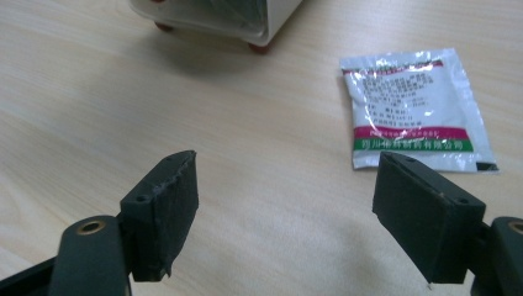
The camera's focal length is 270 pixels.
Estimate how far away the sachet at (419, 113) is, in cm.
15.0
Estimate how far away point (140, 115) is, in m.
0.17
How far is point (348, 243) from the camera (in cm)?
11.9
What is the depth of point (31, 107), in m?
0.19
